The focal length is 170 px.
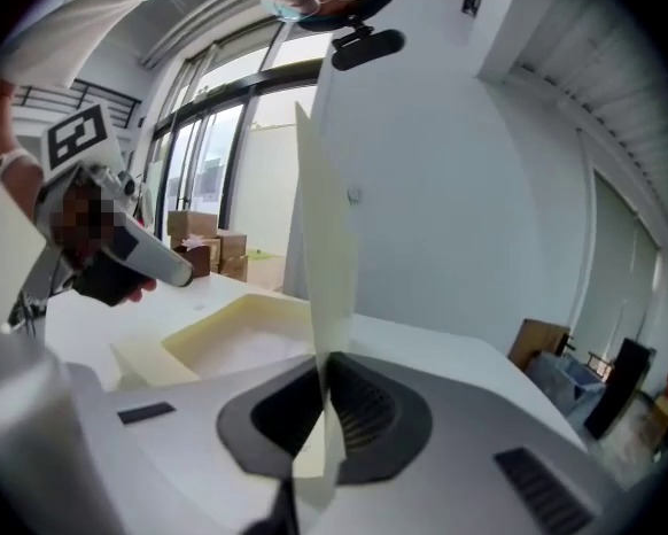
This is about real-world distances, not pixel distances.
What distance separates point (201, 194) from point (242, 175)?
0.677 m

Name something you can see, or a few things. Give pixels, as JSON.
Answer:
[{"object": "flat cream hinged lid", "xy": [327, 252]}]

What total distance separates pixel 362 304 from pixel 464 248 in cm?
69.6

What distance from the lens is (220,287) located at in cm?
51.8

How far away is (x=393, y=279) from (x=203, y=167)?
2424mm

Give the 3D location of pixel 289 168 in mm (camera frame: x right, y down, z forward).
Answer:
(-387, -888, 1394)

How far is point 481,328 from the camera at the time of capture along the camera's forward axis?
0.900 m

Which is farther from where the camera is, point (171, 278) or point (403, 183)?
point (403, 183)

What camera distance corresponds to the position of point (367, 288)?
3.390 ft

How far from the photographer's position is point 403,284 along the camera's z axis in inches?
38.68

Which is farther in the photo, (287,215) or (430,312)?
(287,215)

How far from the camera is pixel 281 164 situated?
55.47 inches

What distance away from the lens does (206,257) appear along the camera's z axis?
1.841ft

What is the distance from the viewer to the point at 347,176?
3.202 feet

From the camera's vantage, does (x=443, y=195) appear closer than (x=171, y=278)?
No

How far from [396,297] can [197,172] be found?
2.575 meters

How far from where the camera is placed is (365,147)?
926mm

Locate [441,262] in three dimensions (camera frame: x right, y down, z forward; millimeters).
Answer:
(619, -30, 919)
